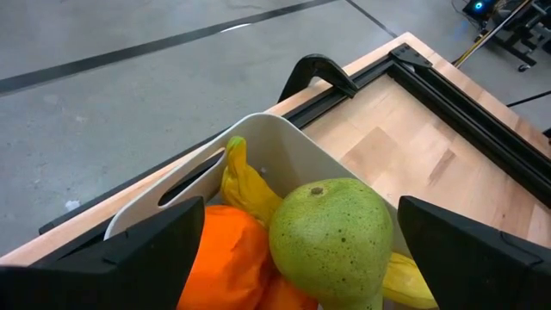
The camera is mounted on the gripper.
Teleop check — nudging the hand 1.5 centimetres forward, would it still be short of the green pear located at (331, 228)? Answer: Yes.
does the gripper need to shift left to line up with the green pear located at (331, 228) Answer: No.
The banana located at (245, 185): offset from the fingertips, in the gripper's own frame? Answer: 1.3 inches left, 1.2 inches down and 3.2 inches forward.
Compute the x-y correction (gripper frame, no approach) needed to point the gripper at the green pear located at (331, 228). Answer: 0.7 inches right and 1.1 inches down.
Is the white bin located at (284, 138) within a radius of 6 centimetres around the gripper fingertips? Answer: No.
